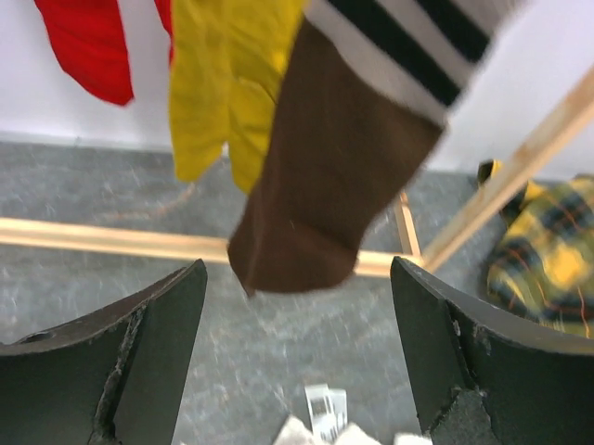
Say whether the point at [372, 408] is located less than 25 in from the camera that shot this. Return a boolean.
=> true
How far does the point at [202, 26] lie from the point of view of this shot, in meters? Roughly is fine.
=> roughly 0.27 m
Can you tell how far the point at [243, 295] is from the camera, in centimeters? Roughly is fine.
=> roughly 42 cm
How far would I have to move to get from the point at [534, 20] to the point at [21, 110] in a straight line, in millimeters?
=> roughly 680 mm
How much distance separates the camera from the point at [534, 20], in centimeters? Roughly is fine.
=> roughly 46 cm
